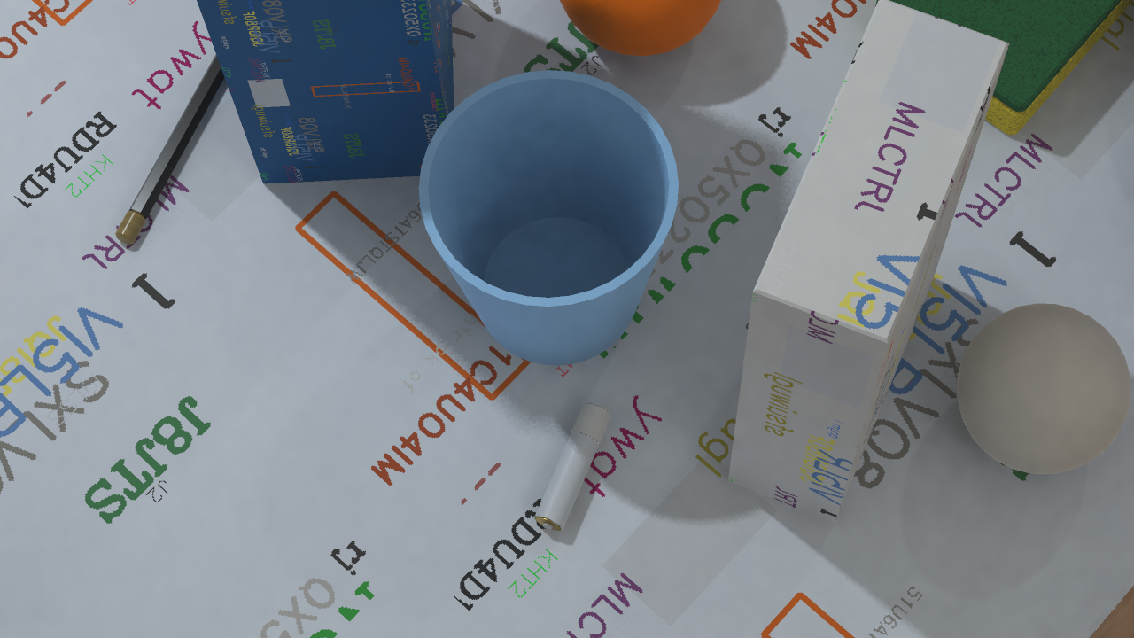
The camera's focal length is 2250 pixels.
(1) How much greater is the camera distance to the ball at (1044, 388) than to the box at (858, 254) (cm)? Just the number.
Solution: 10.9
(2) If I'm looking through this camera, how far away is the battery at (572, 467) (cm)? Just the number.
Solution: 76.1
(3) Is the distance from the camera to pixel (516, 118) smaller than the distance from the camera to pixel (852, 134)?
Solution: no
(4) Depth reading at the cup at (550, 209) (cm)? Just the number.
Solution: 79.8
